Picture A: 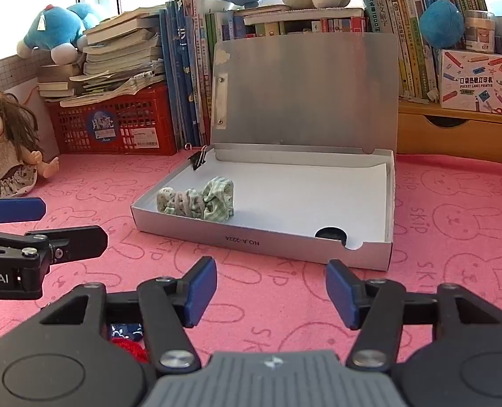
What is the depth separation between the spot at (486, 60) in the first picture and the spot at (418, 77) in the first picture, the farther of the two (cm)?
About 11.1 cm
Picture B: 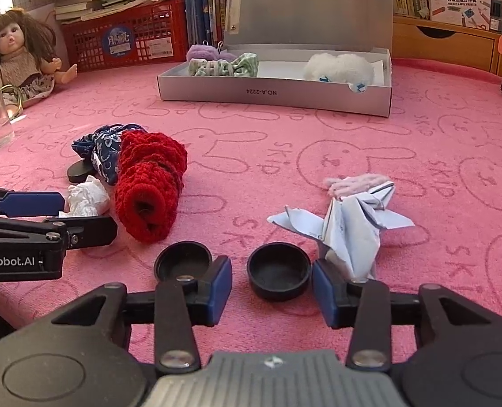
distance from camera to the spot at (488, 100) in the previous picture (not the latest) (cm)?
About 39.8 cm
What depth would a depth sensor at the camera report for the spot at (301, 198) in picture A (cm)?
About 41.8 cm
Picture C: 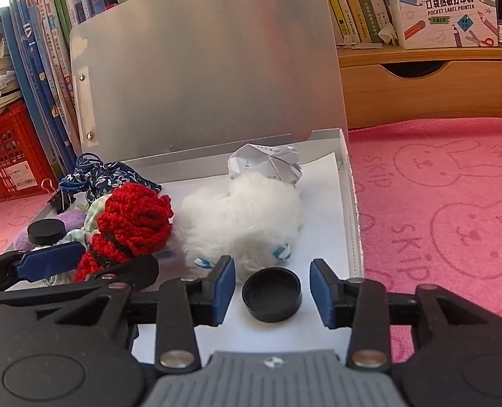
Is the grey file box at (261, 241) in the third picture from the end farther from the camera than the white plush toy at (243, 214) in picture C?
Yes
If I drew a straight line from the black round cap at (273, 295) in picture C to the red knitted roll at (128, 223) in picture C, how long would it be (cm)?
About 9.5 cm
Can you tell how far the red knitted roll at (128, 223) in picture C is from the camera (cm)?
About 19.0 cm
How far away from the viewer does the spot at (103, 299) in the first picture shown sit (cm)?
About 8.3 cm
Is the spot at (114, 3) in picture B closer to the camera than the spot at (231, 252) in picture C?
No
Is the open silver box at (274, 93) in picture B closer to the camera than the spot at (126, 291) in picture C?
No
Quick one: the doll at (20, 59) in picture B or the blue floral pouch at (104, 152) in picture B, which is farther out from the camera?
The doll
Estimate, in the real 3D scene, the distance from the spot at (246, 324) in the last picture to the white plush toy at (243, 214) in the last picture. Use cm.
About 6.4 cm
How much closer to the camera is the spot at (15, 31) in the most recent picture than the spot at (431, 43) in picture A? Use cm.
10.6 cm
